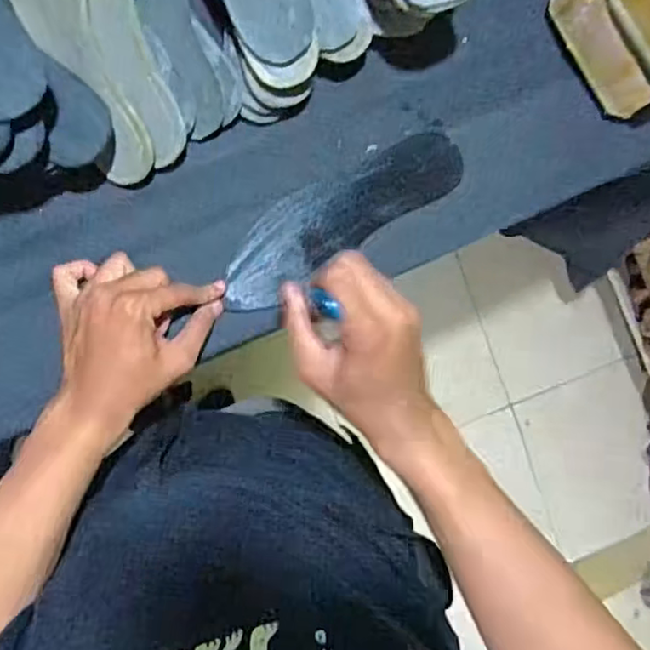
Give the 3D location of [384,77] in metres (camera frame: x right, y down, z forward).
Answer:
(0.050, -0.212, 0.547)

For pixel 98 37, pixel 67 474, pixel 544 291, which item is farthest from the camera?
pixel 544 291

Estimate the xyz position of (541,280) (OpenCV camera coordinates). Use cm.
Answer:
(50.4, -10.6, 152.1)

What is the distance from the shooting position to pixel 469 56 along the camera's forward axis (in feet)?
1.84

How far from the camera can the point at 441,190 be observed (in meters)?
0.56

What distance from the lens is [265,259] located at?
0.52 metres

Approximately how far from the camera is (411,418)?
41.9 centimetres

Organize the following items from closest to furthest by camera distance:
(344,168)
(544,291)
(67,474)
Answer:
(67,474) < (344,168) < (544,291)

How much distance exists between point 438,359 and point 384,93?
41.58 inches

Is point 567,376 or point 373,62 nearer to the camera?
point 373,62

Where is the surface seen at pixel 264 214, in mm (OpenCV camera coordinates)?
(-51, -92, 522)

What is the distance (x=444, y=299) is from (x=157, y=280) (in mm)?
1114

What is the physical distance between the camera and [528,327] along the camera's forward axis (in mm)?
1527

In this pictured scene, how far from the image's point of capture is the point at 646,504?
1.56 meters

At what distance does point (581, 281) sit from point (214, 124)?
106.7cm

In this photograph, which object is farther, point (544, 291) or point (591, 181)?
point (544, 291)

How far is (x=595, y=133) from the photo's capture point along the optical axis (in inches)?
22.69

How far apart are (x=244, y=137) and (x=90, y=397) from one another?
24.4cm

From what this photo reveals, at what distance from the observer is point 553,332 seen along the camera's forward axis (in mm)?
1530

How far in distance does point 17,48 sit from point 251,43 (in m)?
0.17

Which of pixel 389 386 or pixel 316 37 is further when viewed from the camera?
pixel 316 37

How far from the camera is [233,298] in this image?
20.20 inches

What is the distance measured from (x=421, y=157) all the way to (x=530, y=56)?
0.14 metres
